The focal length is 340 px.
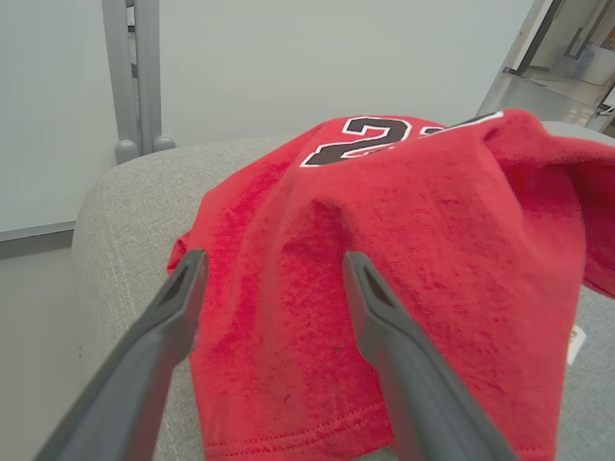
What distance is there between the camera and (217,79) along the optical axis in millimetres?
602

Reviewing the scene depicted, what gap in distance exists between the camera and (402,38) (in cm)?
77.1

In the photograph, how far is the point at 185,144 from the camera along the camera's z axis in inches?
25.36

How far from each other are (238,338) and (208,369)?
0.070 ft

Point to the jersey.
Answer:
(422, 212)

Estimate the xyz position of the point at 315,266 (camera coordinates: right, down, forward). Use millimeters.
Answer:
(3, 16, 154)

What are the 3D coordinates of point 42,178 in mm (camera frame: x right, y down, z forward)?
(-451, -89, 528)

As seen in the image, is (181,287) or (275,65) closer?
(181,287)

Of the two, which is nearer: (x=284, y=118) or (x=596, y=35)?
(x=284, y=118)

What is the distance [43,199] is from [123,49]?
0.30 metres

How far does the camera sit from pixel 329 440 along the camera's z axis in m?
0.14

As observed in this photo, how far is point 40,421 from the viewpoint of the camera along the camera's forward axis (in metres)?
0.40

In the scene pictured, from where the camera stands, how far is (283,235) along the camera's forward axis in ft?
0.52

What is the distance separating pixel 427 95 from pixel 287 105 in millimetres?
418

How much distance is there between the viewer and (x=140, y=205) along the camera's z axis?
283 mm

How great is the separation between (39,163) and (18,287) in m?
0.23

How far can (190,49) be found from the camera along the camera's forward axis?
0.55 meters

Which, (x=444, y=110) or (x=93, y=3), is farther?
(x=444, y=110)
